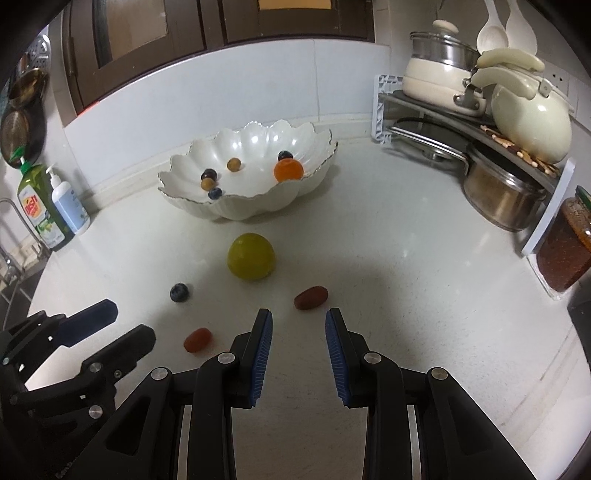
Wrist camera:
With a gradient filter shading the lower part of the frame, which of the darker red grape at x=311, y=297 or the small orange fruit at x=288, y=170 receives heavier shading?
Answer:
the darker red grape
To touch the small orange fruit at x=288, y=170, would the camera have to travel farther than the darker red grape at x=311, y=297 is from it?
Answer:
yes
